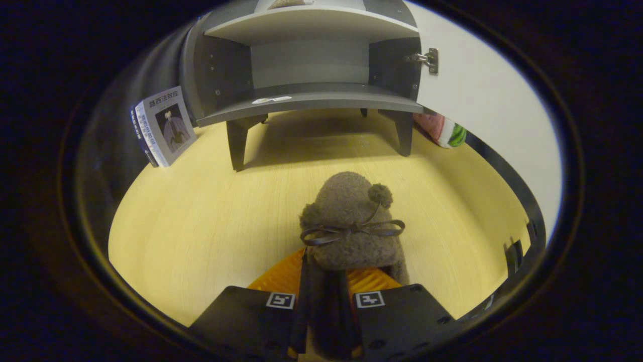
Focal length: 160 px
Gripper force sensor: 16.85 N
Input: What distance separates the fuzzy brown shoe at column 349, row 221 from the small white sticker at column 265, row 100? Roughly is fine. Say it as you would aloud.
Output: twenty-one centimetres
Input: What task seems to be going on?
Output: The gripper seems to be picking up a fuzzy brown item, perhaps to put it in the cabinet.
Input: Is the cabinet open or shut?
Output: Open
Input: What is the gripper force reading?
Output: 16.85 N
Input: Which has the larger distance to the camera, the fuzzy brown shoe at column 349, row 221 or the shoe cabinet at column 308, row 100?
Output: the shoe cabinet
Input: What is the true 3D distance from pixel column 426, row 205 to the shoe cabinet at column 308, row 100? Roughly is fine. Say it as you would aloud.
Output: twenty-four centimetres
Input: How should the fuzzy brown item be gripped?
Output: Gently, without crushing it or snagging the bow
